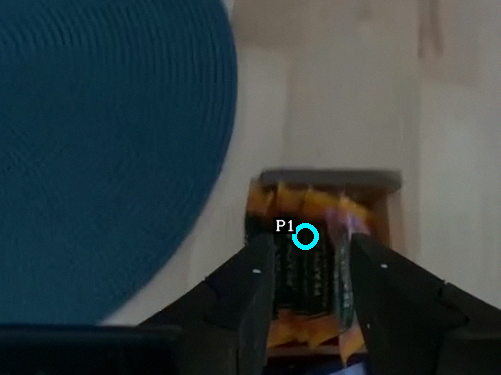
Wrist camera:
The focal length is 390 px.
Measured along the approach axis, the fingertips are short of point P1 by 55 mm.
